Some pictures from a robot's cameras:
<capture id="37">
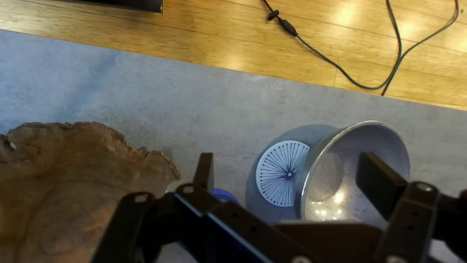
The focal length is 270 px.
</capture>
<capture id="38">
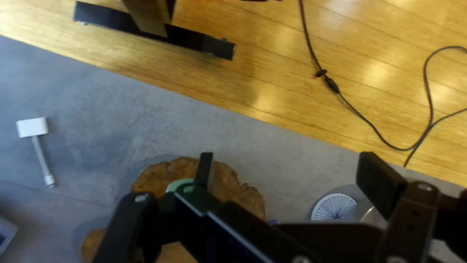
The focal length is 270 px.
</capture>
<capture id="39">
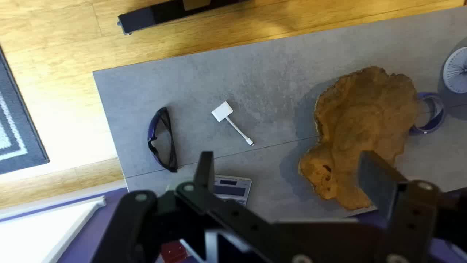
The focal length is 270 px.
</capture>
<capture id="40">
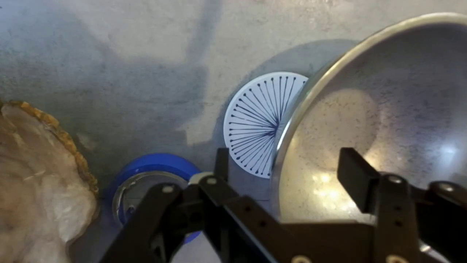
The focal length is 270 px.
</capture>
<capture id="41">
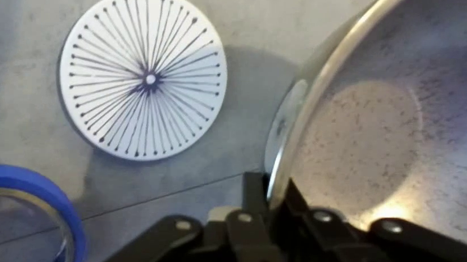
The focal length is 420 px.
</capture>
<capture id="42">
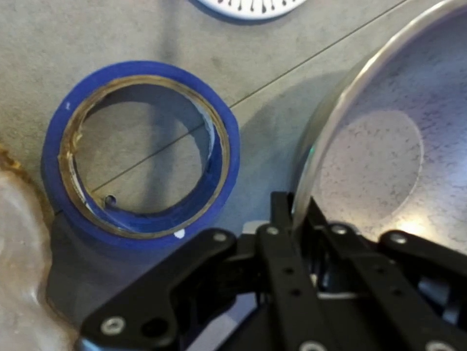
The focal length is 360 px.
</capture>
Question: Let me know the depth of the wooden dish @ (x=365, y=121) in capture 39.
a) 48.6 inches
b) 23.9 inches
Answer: b

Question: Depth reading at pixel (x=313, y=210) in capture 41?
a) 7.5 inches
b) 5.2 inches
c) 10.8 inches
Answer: b

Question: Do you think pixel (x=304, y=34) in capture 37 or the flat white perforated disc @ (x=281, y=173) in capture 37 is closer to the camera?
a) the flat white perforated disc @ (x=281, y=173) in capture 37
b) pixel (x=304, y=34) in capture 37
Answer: a

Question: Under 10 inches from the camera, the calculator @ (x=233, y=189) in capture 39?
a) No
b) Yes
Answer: a

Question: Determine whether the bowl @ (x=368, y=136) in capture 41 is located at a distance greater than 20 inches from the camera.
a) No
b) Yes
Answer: a

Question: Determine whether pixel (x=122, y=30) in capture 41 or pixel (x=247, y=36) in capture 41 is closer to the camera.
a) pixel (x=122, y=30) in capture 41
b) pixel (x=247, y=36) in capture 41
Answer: a

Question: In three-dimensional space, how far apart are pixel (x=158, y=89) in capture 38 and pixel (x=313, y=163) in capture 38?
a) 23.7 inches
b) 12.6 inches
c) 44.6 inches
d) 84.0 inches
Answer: b

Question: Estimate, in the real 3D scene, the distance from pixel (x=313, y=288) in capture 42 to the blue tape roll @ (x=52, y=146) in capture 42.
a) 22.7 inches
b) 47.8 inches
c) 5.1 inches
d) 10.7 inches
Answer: c

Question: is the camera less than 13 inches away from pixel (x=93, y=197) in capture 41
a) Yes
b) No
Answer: a

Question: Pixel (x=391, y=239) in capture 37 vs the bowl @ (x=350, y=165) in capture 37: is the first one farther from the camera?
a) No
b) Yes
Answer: a

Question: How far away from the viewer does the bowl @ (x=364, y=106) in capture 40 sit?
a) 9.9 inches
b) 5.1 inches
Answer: a

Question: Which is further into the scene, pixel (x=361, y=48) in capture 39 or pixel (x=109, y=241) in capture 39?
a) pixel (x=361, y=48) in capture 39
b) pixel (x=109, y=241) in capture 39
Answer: a

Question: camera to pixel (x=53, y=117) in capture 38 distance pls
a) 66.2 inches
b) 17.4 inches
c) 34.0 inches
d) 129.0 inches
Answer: b

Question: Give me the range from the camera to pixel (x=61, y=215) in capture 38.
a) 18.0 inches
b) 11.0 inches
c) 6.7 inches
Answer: a

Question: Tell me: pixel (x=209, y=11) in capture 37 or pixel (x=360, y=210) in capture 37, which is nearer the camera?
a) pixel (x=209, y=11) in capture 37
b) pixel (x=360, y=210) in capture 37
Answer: b

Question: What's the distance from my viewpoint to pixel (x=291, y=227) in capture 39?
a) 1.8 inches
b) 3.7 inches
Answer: b

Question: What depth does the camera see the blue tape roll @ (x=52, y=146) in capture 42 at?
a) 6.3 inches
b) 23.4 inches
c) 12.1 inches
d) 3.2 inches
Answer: a

